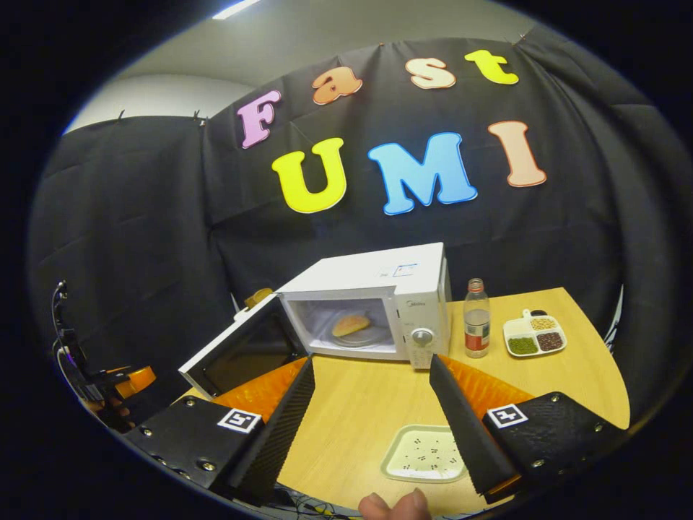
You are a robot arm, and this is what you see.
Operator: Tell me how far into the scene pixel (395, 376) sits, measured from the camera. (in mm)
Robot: The depth is 462 mm.
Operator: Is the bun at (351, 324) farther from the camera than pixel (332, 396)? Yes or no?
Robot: Yes
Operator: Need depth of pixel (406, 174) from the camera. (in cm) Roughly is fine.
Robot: About 69 cm.
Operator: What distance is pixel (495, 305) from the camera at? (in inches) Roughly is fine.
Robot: The camera is 23 in from pixel (495, 305).
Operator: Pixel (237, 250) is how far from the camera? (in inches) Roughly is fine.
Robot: It's roughly 40 in from the lens.
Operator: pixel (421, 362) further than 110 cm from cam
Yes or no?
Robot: No
